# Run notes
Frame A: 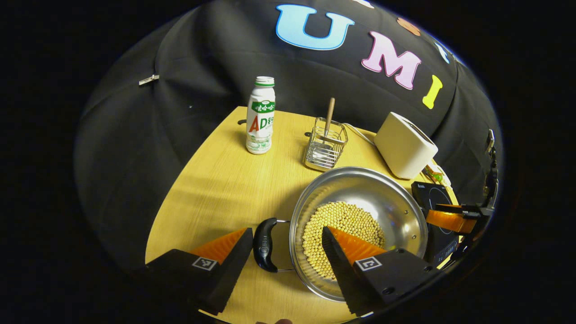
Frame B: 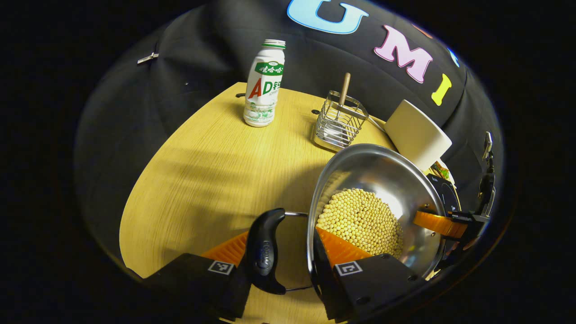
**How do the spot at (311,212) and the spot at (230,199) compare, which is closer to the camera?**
the spot at (311,212)

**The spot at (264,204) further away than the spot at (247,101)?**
no

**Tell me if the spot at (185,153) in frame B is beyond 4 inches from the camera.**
yes

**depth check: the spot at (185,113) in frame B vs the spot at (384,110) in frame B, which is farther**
the spot at (384,110) in frame B

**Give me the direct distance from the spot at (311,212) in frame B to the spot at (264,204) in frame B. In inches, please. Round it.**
3 inches

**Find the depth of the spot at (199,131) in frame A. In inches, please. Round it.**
24 inches

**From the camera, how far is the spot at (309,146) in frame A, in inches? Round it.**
13 inches

